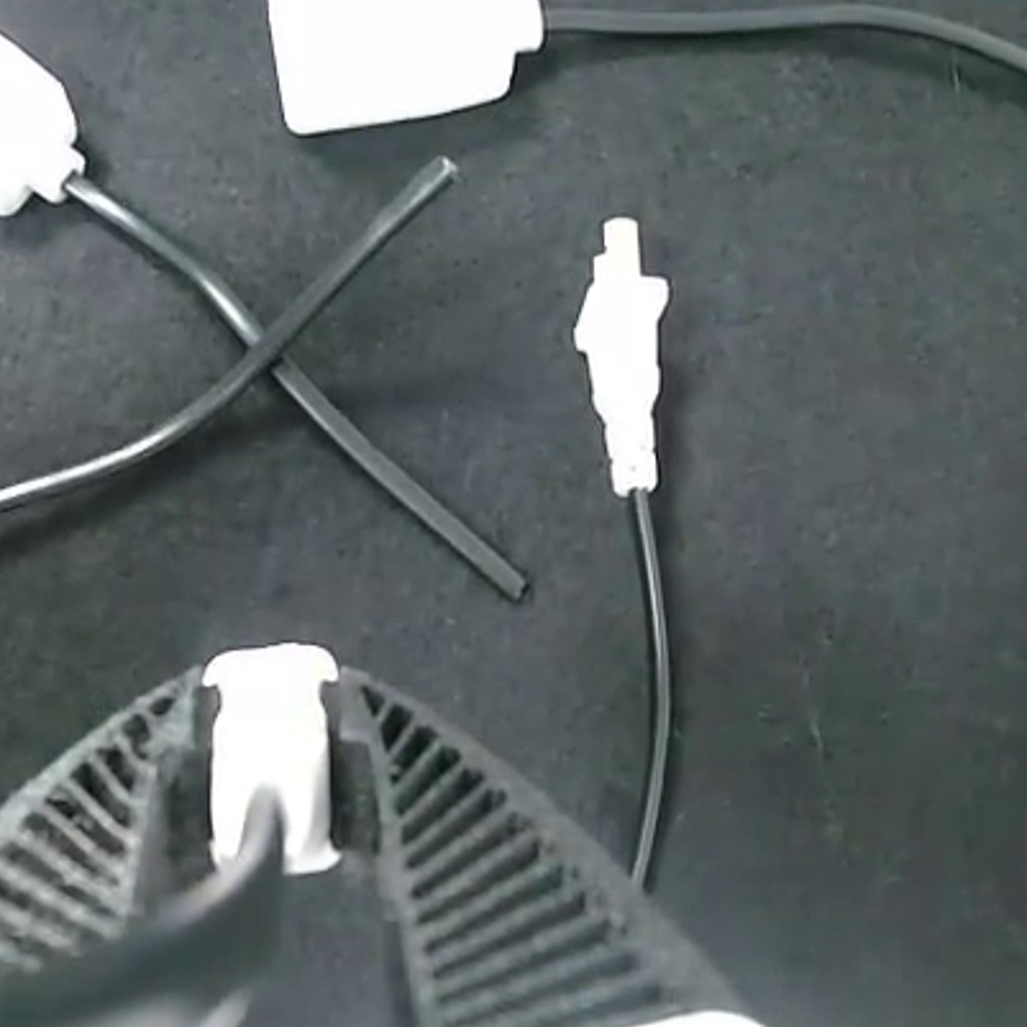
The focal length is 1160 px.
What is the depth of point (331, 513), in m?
0.232
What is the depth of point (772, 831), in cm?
21.1
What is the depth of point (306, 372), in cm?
24.0
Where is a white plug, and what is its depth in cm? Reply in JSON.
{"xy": [615, 331], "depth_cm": 22.3}
